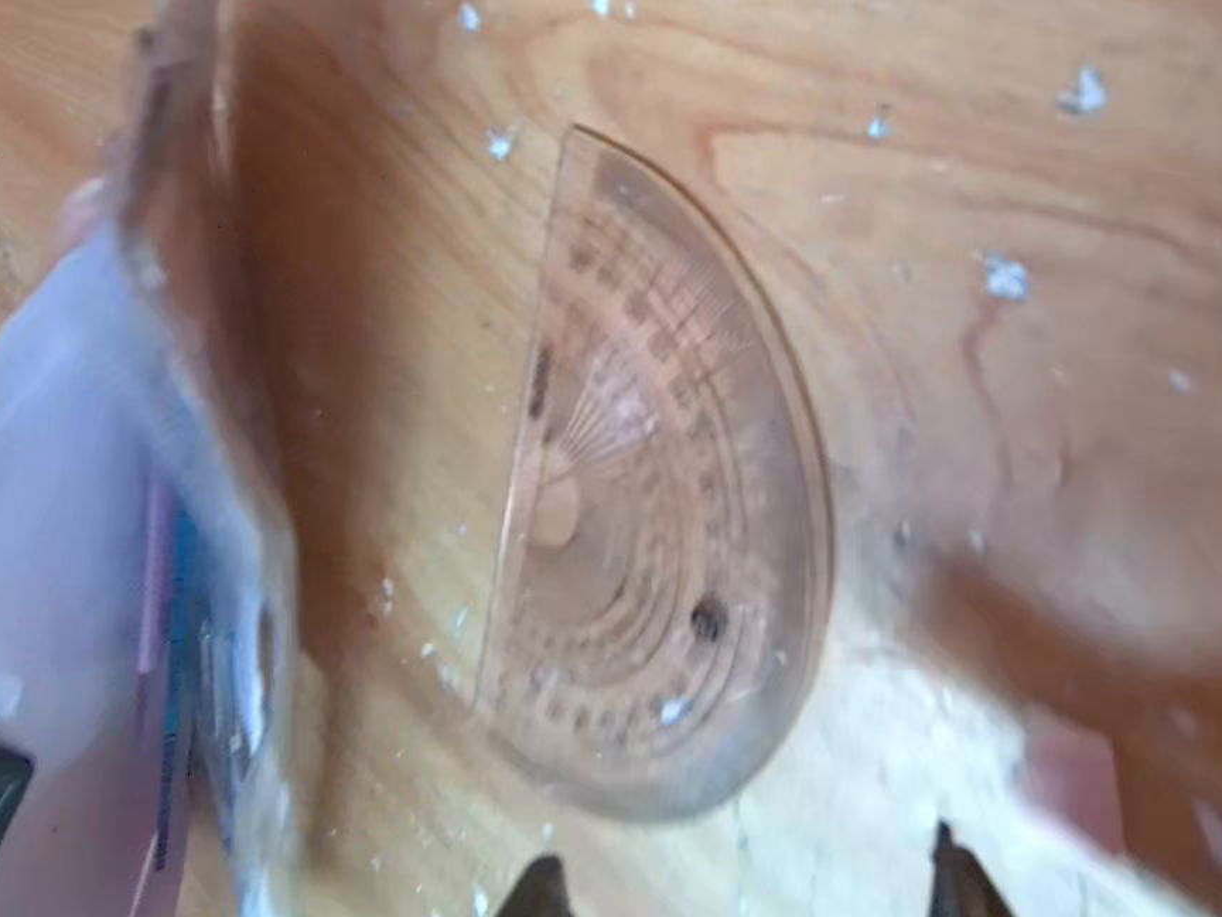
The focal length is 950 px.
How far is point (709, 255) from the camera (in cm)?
12.2
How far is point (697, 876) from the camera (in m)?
0.141
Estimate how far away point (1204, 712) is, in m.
0.093
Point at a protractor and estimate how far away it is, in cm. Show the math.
Position in the image: (665, 522)
Edges: (624, 815), (718, 232)
Apparent size = √((718 - 624)² + (815 - 232)²) = 591 px
Physical size ≈ 8.7 cm
Depth = focal length × physical size / apparent size = 950 × 8.7 / 591 = 14.0 cm
